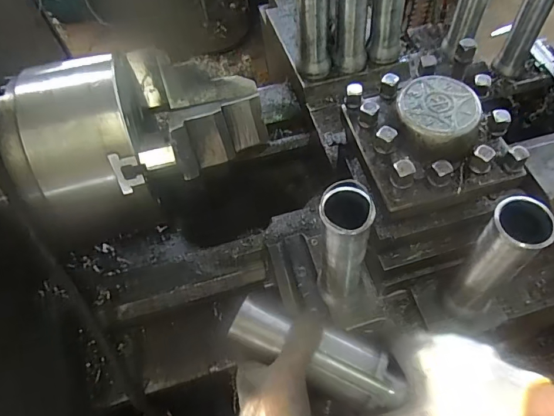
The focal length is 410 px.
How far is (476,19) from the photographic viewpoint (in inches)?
25.90

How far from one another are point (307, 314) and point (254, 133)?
0.235 meters

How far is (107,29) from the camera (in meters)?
2.346

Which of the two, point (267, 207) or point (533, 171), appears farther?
point (267, 207)

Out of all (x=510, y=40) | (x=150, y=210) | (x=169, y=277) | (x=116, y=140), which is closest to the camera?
(x=116, y=140)

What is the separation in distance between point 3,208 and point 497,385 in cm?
49.8

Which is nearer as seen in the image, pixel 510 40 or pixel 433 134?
pixel 433 134

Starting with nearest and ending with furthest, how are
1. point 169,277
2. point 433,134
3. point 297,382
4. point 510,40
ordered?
point 297,382 → point 433,134 → point 169,277 → point 510,40

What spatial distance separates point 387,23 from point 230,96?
0.289 metres

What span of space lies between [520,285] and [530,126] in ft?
1.288

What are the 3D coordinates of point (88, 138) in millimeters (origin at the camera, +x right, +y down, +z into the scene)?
(-184, -68, 429)

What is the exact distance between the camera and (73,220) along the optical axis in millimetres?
464

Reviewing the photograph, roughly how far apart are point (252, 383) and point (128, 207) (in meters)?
0.231

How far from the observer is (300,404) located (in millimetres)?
331

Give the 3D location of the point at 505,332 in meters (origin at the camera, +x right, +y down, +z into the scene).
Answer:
(0.687, 0.373, 1.184)

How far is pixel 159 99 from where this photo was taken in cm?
52.4

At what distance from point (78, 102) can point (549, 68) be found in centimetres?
77.7

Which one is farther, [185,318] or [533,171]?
[185,318]

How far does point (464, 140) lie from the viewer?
391 mm

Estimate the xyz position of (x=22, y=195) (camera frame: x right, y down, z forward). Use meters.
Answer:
(-0.255, -0.012, 0.441)

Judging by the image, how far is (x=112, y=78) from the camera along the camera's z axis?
17.21 inches

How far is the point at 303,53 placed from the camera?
2.105 feet

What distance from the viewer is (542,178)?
1.575ft
